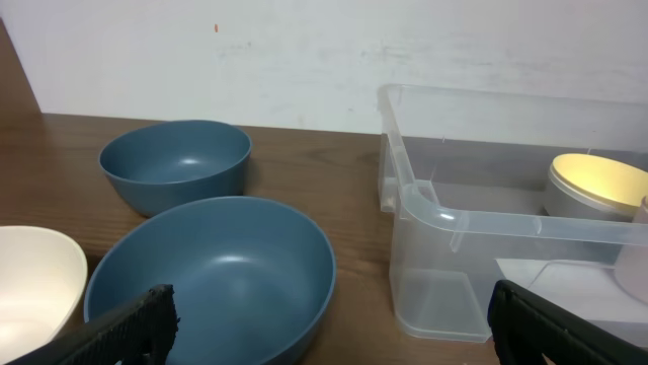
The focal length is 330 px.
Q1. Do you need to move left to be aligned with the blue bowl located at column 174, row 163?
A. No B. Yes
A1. B

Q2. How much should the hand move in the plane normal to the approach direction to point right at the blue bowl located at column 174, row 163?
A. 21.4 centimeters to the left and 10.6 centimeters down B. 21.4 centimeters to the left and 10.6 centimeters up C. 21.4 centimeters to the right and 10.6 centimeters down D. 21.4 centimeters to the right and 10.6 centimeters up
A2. A

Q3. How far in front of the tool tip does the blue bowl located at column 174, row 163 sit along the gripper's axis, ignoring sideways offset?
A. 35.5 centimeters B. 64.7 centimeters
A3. A

